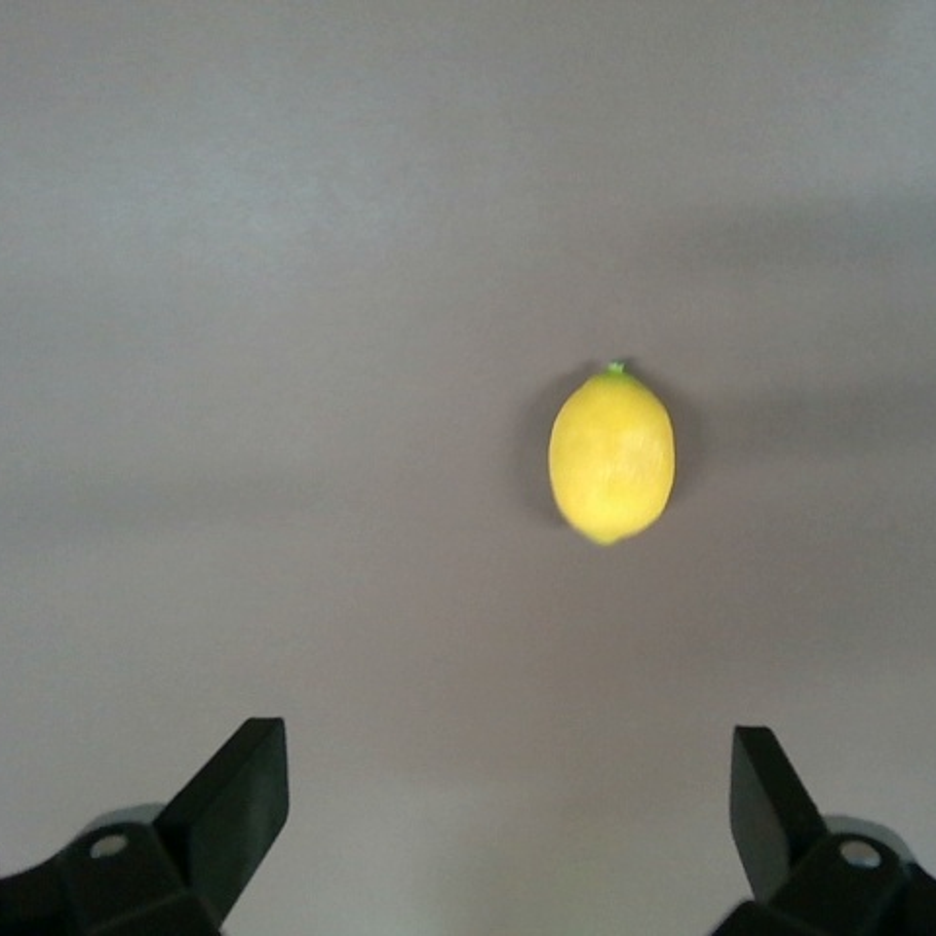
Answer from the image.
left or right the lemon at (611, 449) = Right
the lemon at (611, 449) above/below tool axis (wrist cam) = Up: 6 cm
